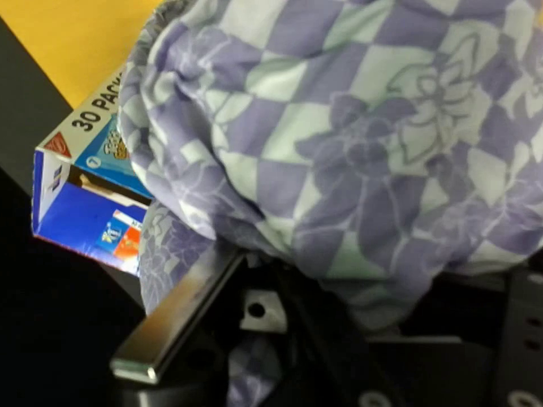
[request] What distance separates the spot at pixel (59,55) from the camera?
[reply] About 60.8 cm.
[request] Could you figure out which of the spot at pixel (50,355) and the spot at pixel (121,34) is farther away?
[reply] The spot at pixel (50,355).
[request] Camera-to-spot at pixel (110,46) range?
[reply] About 58.2 cm.
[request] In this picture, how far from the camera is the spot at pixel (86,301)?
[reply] About 205.9 cm.
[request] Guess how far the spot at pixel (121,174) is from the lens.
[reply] About 43.9 cm.
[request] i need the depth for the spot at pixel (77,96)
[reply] About 65.4 cm.
